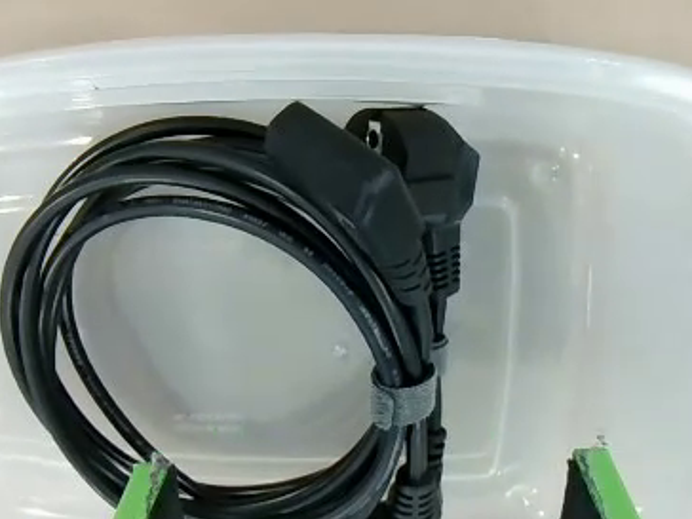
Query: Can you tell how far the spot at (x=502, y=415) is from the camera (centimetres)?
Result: 26.9 centimetres.
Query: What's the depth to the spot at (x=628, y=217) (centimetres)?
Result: 24.9 centimetres.
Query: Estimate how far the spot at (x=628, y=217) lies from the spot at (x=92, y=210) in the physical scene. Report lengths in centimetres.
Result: 19.4 centimetres.
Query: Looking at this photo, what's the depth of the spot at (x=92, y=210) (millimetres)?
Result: 217 millimetres.
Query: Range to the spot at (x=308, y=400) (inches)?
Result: 10.6 inches.
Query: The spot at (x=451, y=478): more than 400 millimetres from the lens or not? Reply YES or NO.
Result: NO.
